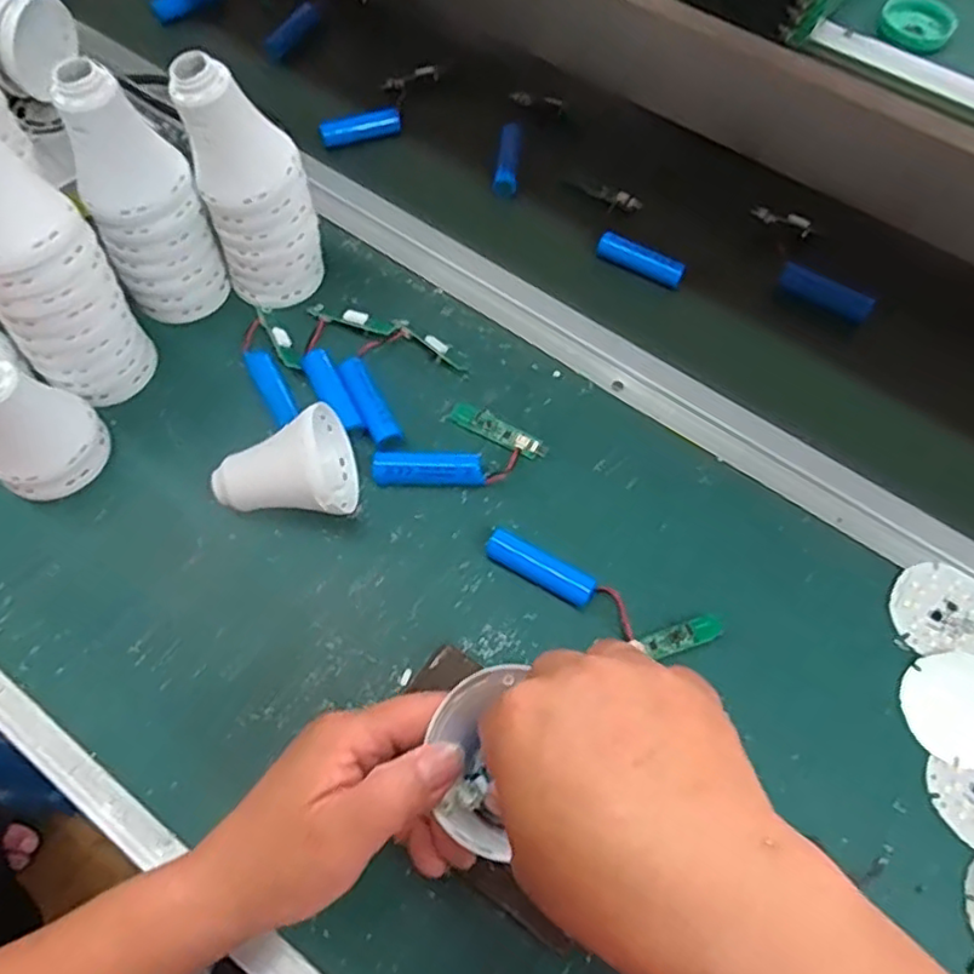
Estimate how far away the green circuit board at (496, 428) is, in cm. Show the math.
Edge pixels: (452, 408), (545, 453)
Real span ≈ 6.8 cm
Span in pixels = sqrt((545 - 452)^2 + (453 - 408)^2) = 103 px
Focal length ≈ 720 px
Distance = focal length * real span / span in pixels = 720 * 6.8 / 103 = 47.5 cm
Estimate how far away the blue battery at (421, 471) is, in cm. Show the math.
Edge pixels: (371, 469), (483, 470)
Real span ≈ 7.0 cm
Span in pixels = sqrt((483 - 371)^2 + (470 - 469)^2) = 112 px
Distance = focal length * real span / span in pixels = 720 * 7.0 / 112 = 45.0 cm
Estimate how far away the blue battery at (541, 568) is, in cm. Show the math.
Edge pixels: (488, 539), (592, 596)
Real span ≈ 7.0 cm
Span in pixels = sqrt((592 - 488)^2 + (596 - 539)^2) = 119 px
Distance = focal length * real span / span in pixels = 720 * 7.0 / 119 = 42.4 cm
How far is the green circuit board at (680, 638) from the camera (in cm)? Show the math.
Edge pixels: (644, 651), (719, 623)
Real span ≈ 4.6 cm
Span in pixels = sqrt((719 - 644)^2 + (651 - 623)^2) = 80 px
Distance = focal length * real span / span in pixels = 720 * 4.6 / 80 = 41.4 cm
